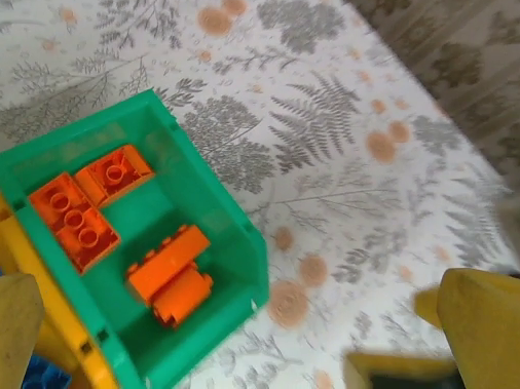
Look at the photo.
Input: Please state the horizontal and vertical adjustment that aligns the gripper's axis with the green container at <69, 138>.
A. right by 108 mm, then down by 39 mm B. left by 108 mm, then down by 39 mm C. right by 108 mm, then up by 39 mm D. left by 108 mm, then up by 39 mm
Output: B.
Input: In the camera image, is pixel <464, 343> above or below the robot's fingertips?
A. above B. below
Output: B.
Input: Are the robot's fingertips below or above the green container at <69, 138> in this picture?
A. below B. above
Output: A.
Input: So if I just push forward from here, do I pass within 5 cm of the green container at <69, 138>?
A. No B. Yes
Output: A.
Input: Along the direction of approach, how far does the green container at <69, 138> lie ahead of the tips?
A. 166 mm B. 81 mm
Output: A.
